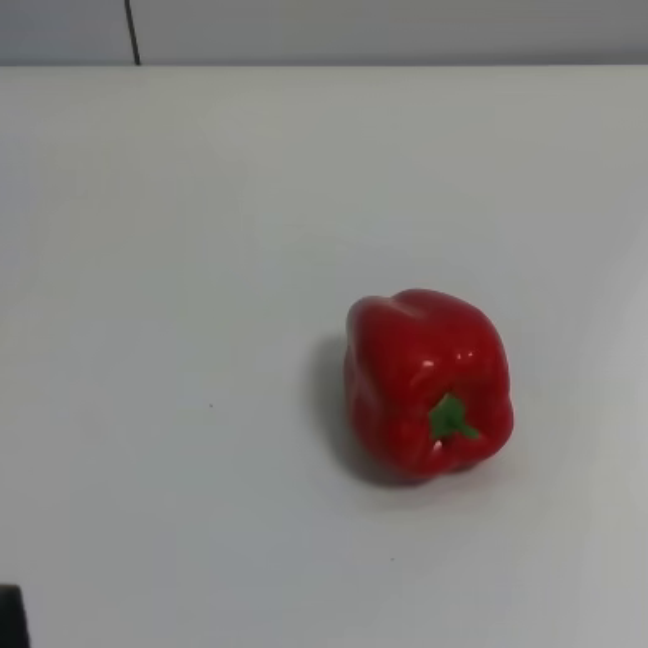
### Give your best guess for how wide the pepper is. Give it in inches.
2.8 in.

### Depth of the pepper from the viewer (inches)?
16.7 in.

